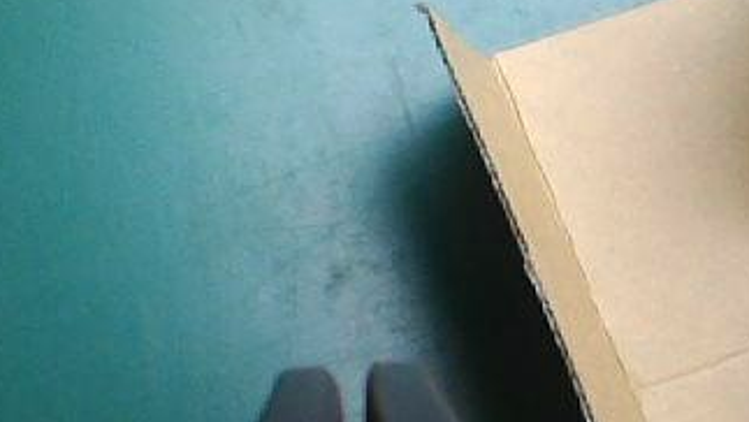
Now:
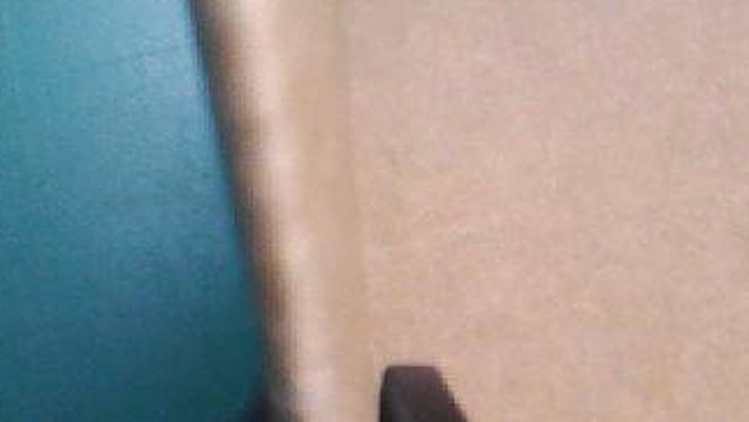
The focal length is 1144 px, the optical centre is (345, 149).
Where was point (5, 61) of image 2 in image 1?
[421, 82]
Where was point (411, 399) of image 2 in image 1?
on the gripper
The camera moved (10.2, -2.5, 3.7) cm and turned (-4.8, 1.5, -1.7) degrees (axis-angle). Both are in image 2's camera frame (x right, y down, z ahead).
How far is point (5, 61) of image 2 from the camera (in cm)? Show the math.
In image 1: (421, 82)
Lens distortion: small
Without the rotation = (421, 82) rotated by (4.8, -1.5, 1.7) degrees = (395, -13)
Parallax in x = 395 - 5 = 390 px
Pixels from centre = 395 - 345 = 50 px
Depth = (focal length × move right - pixels from centre × move ahead) / parallax = (1144 × 10.2 - 50 × 3.7) / 390 = (11668.8 - 185) / 390 = 11483.8 / 390 = 29.4 cm
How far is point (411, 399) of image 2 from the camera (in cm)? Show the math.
In image 1: it moves with the camera, so can't triangulate
Depth by eye ≈ 10.6 cm
